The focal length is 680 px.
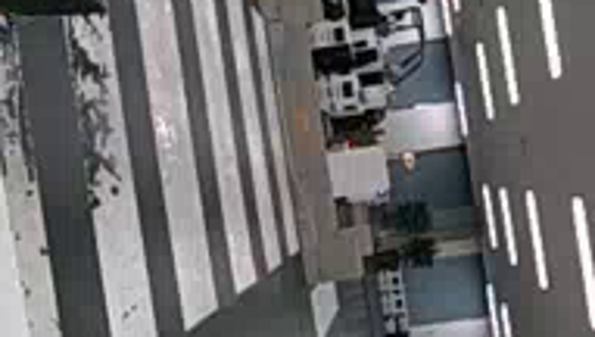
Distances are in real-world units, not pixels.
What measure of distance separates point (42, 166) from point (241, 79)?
10.114ft

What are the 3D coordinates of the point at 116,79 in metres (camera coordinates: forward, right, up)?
(2.857, -0.740, 0.366)

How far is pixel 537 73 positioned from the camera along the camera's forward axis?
708.3cm

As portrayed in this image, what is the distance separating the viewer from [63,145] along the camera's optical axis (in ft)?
7.667

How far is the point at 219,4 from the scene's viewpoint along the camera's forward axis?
4.875 meters

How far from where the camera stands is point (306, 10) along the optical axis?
694.0cm

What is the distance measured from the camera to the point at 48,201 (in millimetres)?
2176

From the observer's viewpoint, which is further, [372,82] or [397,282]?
[397,282]

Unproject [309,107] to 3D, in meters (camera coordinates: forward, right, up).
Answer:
(7.782, 0.157, 0.694)

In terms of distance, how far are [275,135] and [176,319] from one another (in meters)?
3.265

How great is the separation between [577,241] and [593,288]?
0.535 m

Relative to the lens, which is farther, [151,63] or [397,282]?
[397,282]

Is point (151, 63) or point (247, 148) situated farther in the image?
point (247, 148)

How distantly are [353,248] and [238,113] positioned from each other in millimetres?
2591

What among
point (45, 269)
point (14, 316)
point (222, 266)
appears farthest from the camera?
point (222, 266)

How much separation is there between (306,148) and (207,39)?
10.255ft

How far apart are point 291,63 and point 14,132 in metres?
5.560

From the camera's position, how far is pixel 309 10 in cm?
694.9

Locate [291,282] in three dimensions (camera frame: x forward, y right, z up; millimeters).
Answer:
(5878, -43, -987)

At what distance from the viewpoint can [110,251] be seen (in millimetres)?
2540

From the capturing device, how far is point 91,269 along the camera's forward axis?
239.2 centimetres

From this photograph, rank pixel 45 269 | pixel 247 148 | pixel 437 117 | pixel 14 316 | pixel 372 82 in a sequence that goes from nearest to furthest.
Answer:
pixel 14 316, pixel 45 269, pixel 247 148, pixel 372 82, pixel 437 117

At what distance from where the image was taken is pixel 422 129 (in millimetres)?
13712
